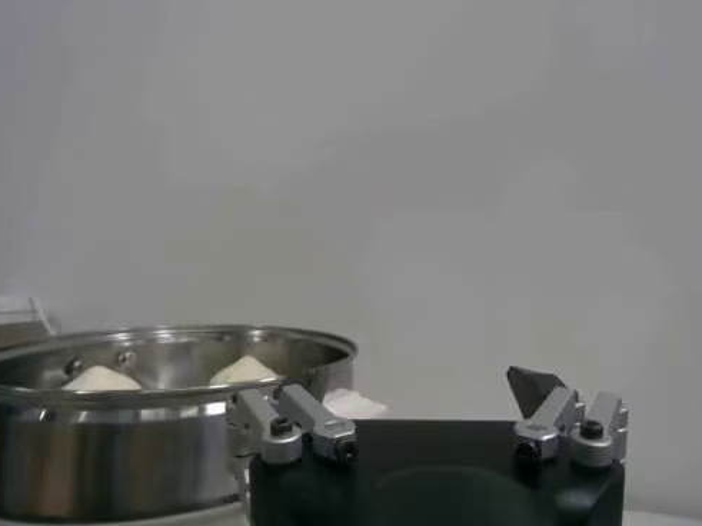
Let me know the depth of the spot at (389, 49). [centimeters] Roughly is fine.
Roughly 68 cm.
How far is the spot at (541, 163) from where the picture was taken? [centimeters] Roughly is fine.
About 58 cm from the camera.
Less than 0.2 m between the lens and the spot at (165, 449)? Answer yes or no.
no
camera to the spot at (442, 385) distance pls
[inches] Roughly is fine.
About 25 in.
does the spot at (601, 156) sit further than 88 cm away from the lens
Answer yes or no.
no
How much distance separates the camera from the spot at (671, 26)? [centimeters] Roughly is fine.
The spot at (671, 26) sits about 52 cm away.
